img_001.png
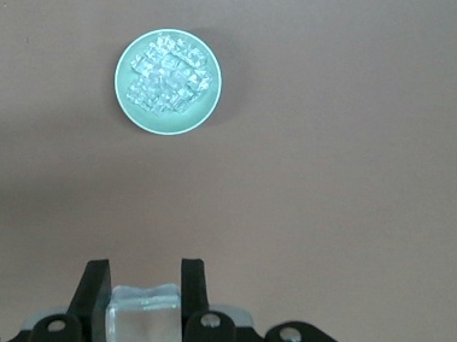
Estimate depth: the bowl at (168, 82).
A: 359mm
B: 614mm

B: 614mm

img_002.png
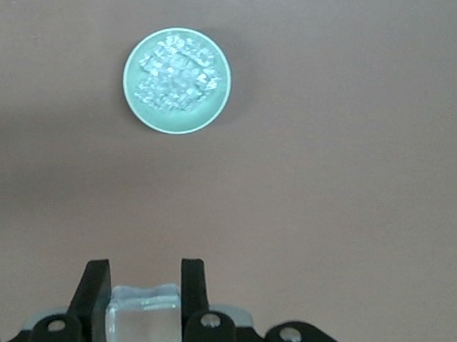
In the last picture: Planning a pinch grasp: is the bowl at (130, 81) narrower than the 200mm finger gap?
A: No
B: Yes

B: Yes

